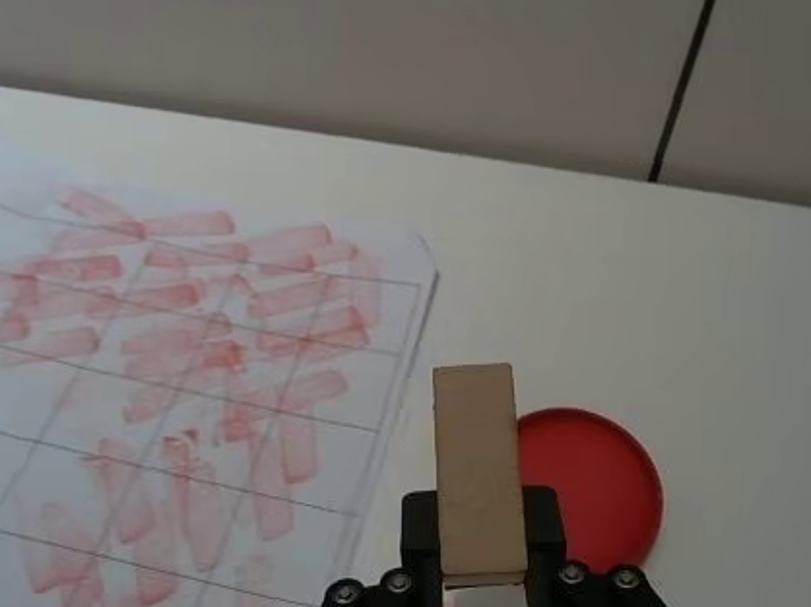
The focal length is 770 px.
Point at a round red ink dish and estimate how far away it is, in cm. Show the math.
Pixel: (610, 530)
Opposite edges: (549, 409), (643, 560)
Size in pixels = √((643 − 549)² + (560 − 409)²) = 178 px
Real size ≈ 6.4 cm
Depth = focal length × real size / size in pixels = 770 × 6.4 / 178 = 27.7 cm
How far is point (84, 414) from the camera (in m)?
0.28
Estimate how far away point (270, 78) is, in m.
0.39
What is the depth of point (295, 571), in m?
0.26
